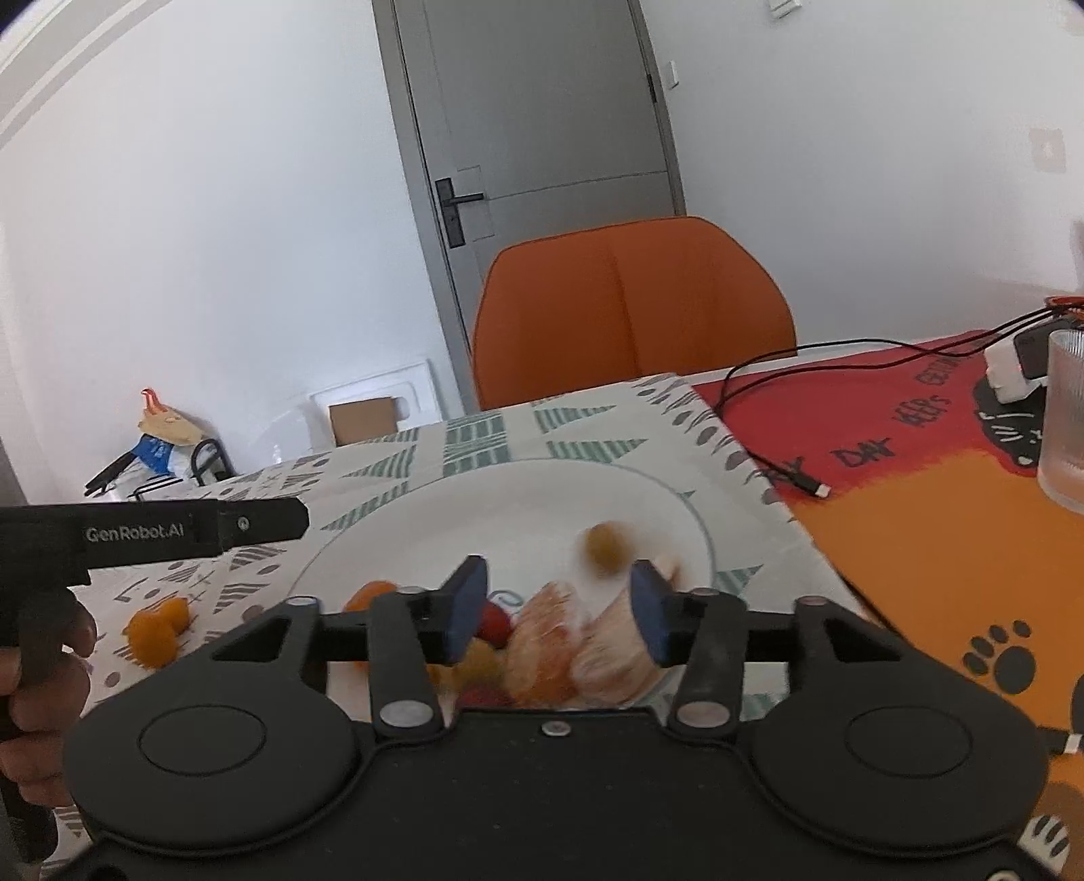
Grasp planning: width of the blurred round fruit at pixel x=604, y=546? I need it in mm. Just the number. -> 29
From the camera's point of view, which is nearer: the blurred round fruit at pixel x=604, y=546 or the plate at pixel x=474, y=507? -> blurred round fruit
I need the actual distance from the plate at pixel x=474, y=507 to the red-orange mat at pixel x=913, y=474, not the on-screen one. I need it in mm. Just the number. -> 288
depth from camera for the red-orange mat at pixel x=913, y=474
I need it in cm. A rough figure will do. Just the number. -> 28
